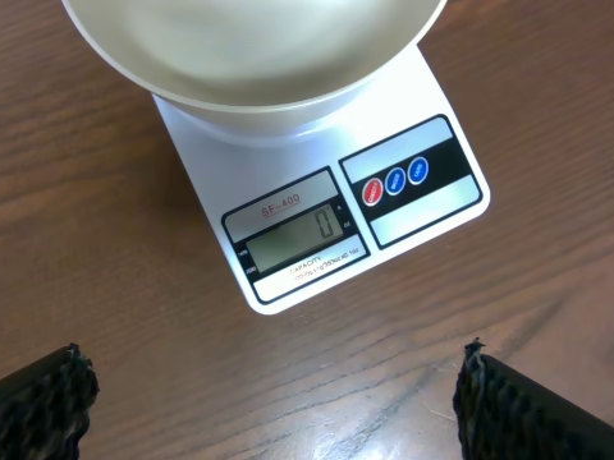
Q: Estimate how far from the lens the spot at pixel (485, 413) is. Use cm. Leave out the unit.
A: 9.3
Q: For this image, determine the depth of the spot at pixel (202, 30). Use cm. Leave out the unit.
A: 21.6
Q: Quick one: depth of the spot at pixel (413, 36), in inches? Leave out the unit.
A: 6.5
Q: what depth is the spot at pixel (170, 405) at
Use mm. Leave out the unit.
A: 234
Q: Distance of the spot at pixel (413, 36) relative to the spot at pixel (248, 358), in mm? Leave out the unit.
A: 184
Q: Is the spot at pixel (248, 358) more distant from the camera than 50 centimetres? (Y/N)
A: N.
